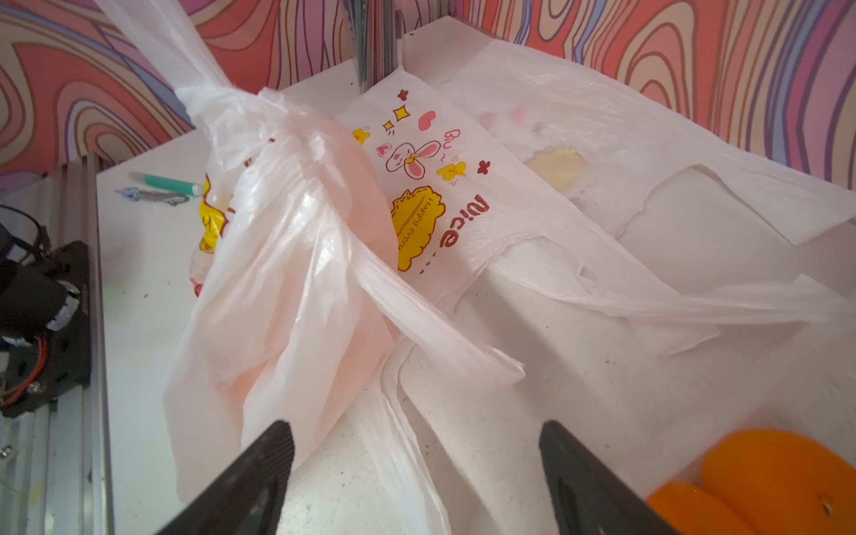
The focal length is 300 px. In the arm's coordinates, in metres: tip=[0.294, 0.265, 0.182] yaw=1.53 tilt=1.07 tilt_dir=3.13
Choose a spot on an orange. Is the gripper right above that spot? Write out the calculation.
Orange: at (688, 508)
Where the gripper would land: (425, 468)
Offset right in the image ~ 0.138 m
Offset up in the image ~ -0.018 m
Image right, in the arm's axes = (cos(yaw), sin(yaw)) = (cos(1.53), sin(1.53)) = (0.041, 0.999)
Image up, in the arm's axes = (-sin(yaw), cos(yaw)) = (-0.999, 0.041)
Move = offset right * image right + offset up * image up = 0.138 * (0.041, 0.999) + (-0.018) * (-0.999, 0.041) = (0.024, 0.137) m
Target = tip + move = (0.294, 0.265) + (0.024, 0.137) = (0.318, 0.402) m
Distance to move = sqrt(0.024**2 + 0.137**2) = 0.139 m
Lined up (within 0.02 m)? 0.139 >= 0.02, so no
